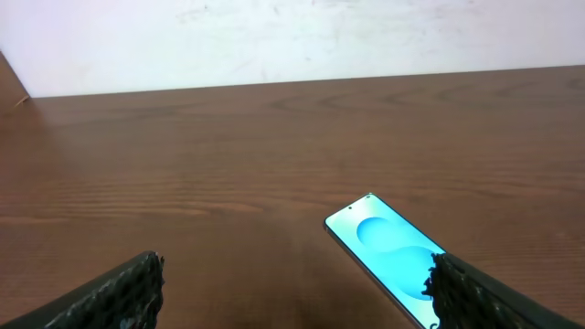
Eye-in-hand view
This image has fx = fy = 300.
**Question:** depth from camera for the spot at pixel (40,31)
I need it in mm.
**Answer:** 538 mm.

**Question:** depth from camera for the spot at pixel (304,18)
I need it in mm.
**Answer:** 536 mm.

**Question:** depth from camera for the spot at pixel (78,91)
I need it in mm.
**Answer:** 608 mm.

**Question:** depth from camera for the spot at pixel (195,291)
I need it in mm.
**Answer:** 255 mm.

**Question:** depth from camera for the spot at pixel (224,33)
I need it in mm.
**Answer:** 548 mm.

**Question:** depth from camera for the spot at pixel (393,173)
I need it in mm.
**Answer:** 365 mm.

